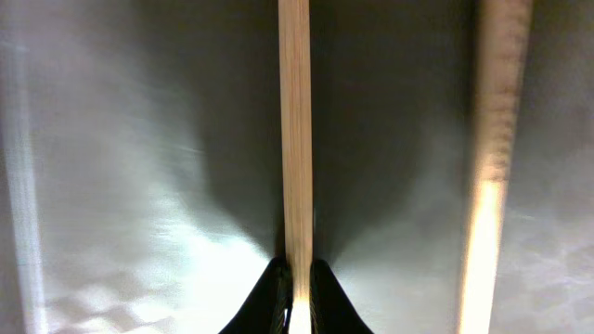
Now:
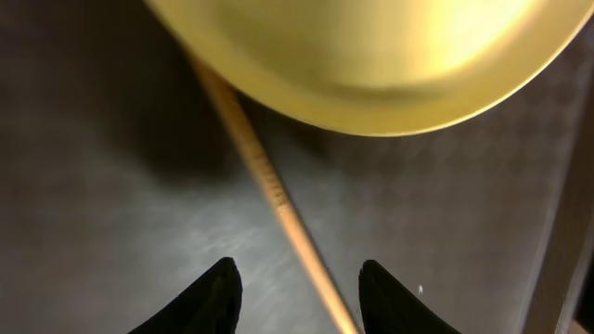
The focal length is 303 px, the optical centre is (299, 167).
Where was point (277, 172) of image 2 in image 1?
[508, 130]
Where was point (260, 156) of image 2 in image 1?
[502, 97]
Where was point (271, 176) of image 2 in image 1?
[498, 134]
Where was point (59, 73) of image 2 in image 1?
out of view
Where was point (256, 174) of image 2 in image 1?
[481, 124]
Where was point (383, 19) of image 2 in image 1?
out of view
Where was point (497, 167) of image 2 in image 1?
out of view
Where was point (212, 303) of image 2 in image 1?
on the gripper
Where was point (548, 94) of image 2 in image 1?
out of view
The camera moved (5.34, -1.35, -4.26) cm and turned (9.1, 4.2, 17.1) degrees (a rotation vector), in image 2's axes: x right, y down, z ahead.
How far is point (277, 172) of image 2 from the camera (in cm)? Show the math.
Match in image 1: (508, 130)
Lens distortion: small
Corrected for the turn = (508, 130) rotated by (-9.1, -4.2, -17.1) degrees = (461, 125)
Parallax in x = 461 - 277 = 184 px
Pixels from centre = 461 - 299 = 162 px
Depth = (focal length · move right - pixels from centre · move ahead) / parallax = (303 · 5.34 - 162 · (-4.26)) / 184 = (1618.02 - (-690.12)) / 184 = 2308.14 / 184 = 12.5 cm
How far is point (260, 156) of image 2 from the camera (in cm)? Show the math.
Match in image 1: (502, 97)
Lens distortion: small
Corrected for the turn = (502, 97) rotated by (-9.1, -4.2, -17.1) degrees = (445, 99)
Parallax in x = 445 - 260 = 185 px
Pixels from centre = 445 - 299 = 146 px
Depth = (focal length · move right - pixels from centre · move ahead) / parallax = (303 · 5.34 - 146 · (-4.26)) / 185 = (1618.02 - (-621.96)) / 185 = 2239.98 / 185 = 12.1 cm
